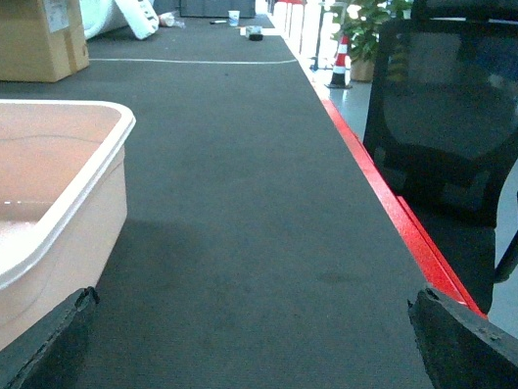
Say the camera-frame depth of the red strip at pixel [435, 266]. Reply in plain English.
Its depth is about 17.6 inches.
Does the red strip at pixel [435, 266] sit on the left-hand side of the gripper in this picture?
No.
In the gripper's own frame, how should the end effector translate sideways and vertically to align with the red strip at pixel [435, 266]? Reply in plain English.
The gripper should go 9.4 inches to the right and 8.2 inches down.
